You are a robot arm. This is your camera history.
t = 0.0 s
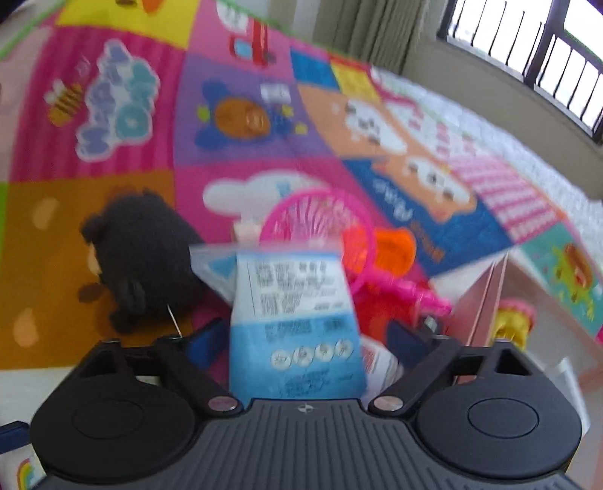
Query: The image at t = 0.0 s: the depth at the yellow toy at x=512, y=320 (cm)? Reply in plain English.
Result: The distance between the lens and the yellow toy at x=512, y=320 is 16.4 centimetres.
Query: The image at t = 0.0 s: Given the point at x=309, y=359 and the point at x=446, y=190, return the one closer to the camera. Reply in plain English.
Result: Of the point at x=309, y=359 and the point at x=446, y=190, the camera is closer to the point at x=309, y=359.
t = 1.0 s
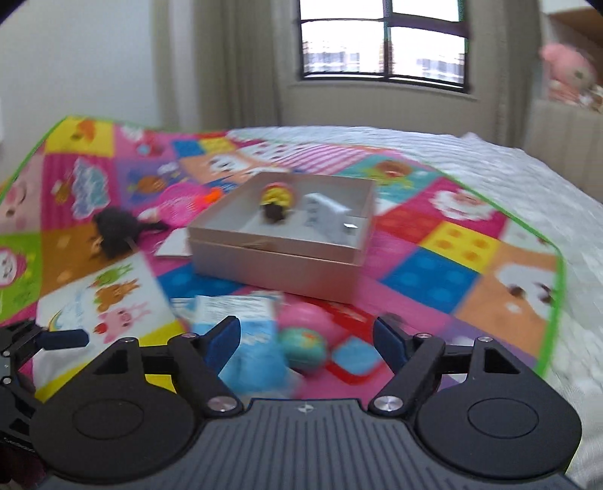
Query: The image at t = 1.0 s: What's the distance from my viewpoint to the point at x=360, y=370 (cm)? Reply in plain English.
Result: The photo places the point at x=360, y=370 at a depth of 21.1 centimetres.
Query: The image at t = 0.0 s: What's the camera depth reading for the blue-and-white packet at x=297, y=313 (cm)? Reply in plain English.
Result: The blue-and-white packet at x=297, y=313 sits 12.9 centimetres from the camera.
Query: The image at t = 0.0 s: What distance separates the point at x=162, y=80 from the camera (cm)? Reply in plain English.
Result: In camera coordinates, the point at x=162, y=80 has a depth of 26.3 centimetres.
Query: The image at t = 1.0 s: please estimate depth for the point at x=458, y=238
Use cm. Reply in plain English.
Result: The point at x=458, y=238 sits 36.9 centimetres from the camera.
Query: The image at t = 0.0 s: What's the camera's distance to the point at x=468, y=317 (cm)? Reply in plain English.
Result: Measured from the camera, the point at x=468, y=317 is 16.1 centimetres away.
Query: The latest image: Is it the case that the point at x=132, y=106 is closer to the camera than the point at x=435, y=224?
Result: no
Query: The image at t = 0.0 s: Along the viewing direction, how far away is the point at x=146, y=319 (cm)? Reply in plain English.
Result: Along the camera's viewing axis, the point at x=146, y=319 is 15.8 centimetres out.
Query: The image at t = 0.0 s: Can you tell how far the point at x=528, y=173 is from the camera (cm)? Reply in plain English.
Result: The depth of the point at x=528, y=173 is 56.2 centimetres.
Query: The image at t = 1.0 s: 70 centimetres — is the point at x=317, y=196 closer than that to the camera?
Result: yes
